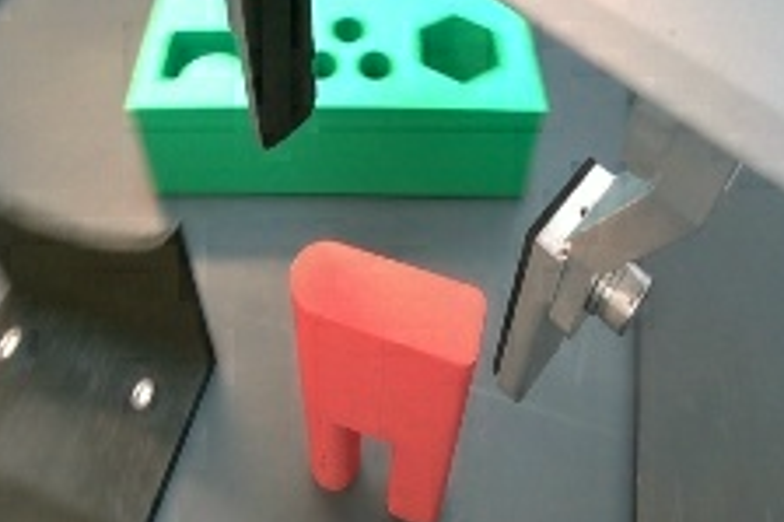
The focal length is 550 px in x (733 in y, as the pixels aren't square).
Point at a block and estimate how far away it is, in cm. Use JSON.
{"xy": [390, 348], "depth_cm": 16.9}
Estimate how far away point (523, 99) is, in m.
0.301
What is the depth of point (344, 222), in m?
0.327
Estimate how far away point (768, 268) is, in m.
0.244
